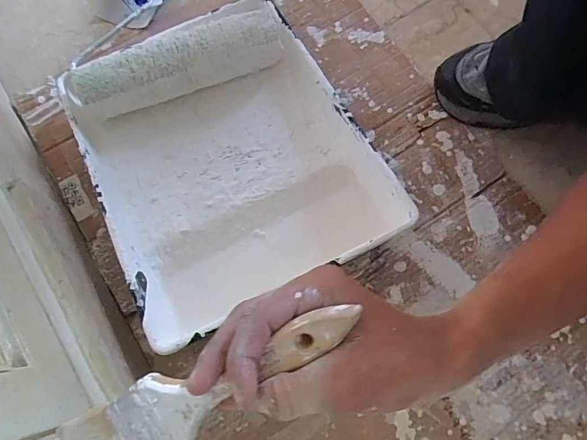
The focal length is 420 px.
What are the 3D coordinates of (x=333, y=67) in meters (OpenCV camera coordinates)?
(0.051, -0.198, 0.540)

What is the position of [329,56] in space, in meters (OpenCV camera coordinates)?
(0.048, -0.215, 0.547)

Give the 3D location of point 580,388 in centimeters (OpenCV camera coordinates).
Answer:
(29.4, 17.2, 43.6)

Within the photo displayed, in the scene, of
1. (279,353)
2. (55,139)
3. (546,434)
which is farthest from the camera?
(55,139)

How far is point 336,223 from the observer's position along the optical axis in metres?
0.478

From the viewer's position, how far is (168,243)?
45.2 cm

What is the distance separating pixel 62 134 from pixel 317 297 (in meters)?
0.450

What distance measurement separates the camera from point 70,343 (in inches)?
13.47

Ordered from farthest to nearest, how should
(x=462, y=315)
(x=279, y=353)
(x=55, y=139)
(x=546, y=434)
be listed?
(x=55, y=139) → (x=546, y=434) → (x=462, y=315) → (x=279, y=353)

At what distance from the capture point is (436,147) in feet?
1.674

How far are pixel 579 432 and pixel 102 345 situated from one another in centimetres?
46.9

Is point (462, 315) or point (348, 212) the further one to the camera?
point (348, 212)

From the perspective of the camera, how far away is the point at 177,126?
49.1 cm

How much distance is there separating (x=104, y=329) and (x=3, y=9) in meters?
0.504

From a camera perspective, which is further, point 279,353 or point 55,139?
point 55,139

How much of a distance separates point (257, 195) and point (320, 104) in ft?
0.418

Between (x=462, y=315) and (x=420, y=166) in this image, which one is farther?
(x=420, y=166)

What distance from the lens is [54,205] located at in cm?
44.4

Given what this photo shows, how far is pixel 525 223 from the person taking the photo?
18.97 inches

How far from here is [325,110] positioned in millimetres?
476

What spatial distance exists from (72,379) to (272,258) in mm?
230

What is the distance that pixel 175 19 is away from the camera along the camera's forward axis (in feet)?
1.889

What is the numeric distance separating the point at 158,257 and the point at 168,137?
0.144m
